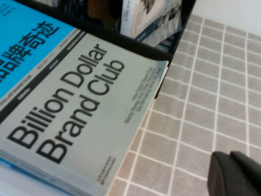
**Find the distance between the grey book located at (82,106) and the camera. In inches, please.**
9.6 inches

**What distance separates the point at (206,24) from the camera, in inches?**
21.7 inches

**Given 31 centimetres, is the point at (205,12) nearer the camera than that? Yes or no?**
no

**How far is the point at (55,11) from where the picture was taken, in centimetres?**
33.0 centimetres

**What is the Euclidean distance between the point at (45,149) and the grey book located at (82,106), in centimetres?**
5.5 centimetres

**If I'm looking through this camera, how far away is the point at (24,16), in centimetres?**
30.8 centimetres

